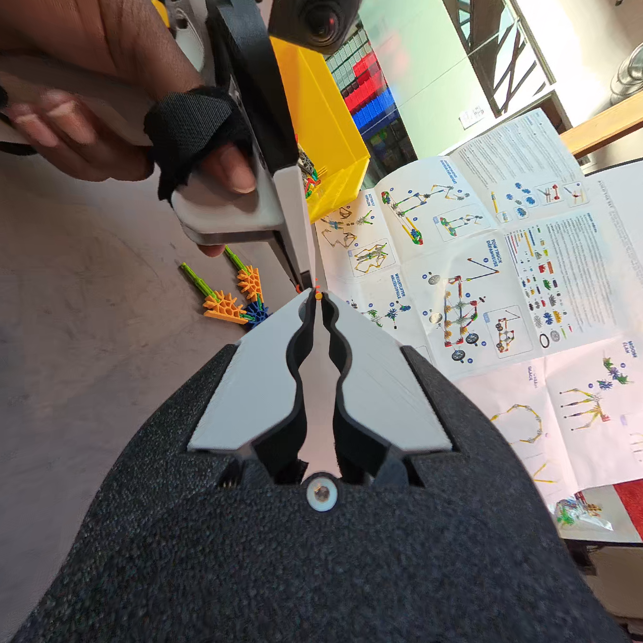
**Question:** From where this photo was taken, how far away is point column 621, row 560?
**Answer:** 293 cm.

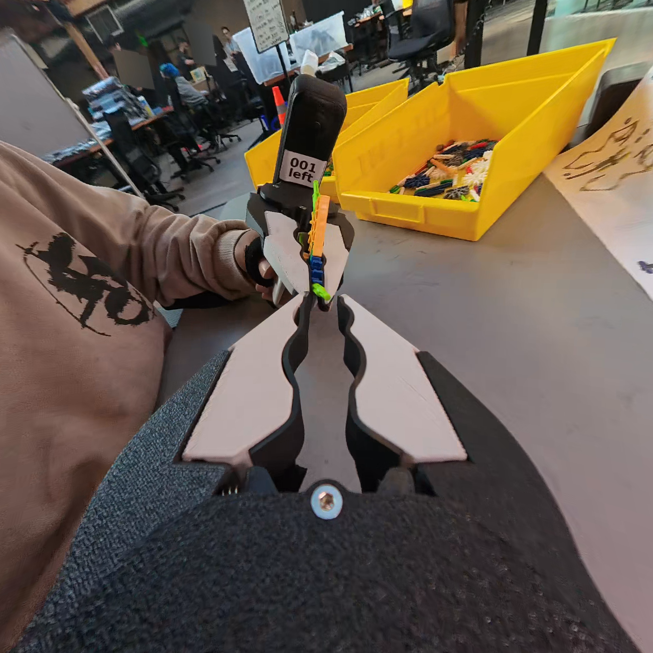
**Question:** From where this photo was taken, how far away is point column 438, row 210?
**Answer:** 30 cm.

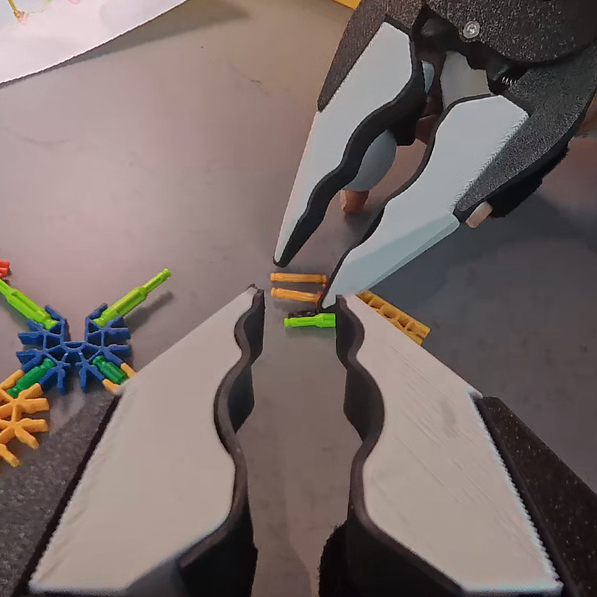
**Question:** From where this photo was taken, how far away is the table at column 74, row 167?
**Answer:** 24 cm.

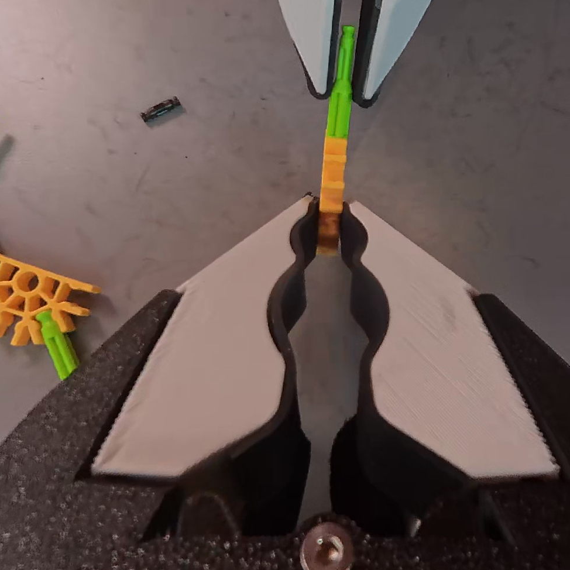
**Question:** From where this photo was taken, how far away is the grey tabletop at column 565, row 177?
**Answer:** 17 cm.

